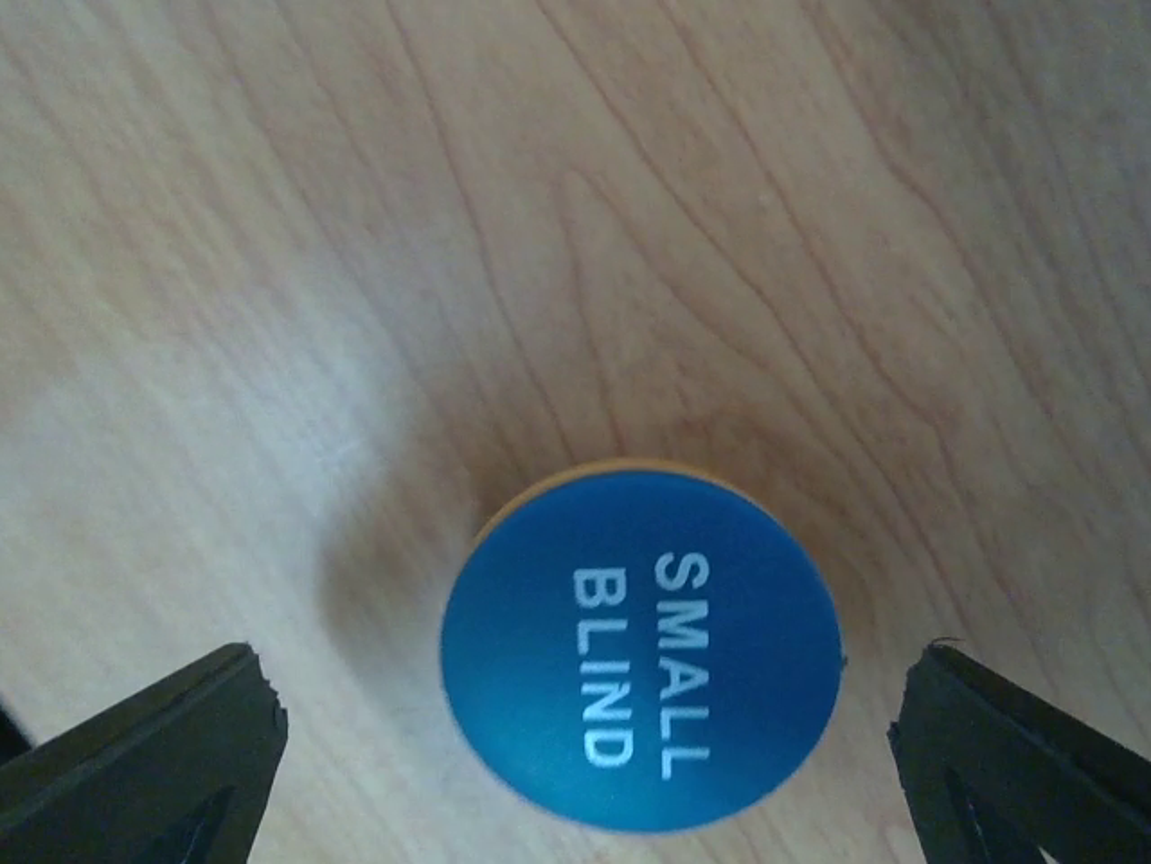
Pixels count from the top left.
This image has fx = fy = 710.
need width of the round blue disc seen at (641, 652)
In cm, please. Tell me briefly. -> That'd be about 4.8 centimetres.
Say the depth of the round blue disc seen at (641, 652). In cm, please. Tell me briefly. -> About 8.4 centimetres.
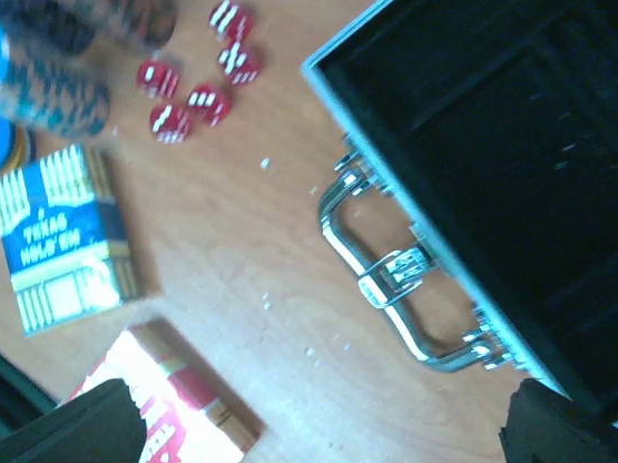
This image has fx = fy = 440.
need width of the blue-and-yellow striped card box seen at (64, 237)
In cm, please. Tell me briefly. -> That'd be about 6.7 centimetres.
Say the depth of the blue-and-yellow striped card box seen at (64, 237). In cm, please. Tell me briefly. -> About 23.4 centimetres.
